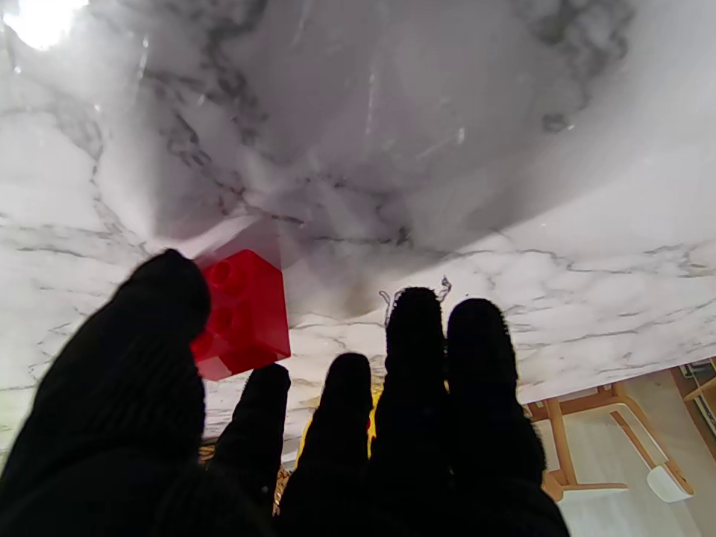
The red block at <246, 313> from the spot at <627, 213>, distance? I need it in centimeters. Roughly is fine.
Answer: ~13 cm
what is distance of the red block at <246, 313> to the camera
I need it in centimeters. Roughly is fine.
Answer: ~11 cm
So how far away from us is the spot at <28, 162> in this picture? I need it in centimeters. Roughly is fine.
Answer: ~8 cm
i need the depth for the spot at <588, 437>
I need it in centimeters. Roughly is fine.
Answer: ~71 cm
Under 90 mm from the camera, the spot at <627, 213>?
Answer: nope
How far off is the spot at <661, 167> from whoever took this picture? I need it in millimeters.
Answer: ~131 mm
